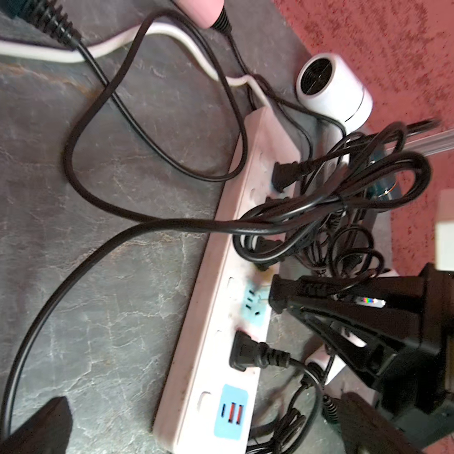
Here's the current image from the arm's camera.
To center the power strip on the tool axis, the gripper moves 0.001 metres left and 0.102 metres down.
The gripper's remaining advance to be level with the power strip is 0.063 metres.
